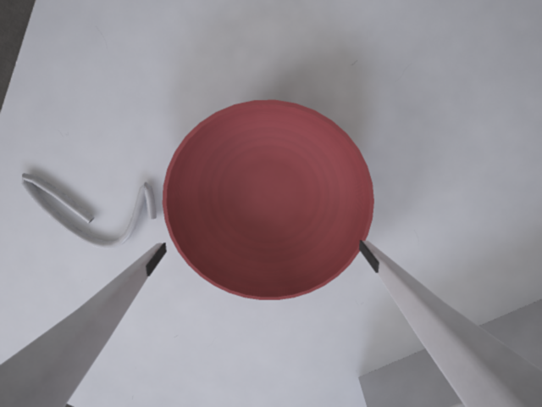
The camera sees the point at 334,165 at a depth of 232 mm.
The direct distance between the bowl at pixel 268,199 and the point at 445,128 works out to 152 mm.
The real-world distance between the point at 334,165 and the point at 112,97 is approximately 182 mm.
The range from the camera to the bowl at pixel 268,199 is 253 mm.
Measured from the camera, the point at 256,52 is 222 mm away.
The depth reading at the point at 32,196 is 254 mm.
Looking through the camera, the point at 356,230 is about 231 mm away.
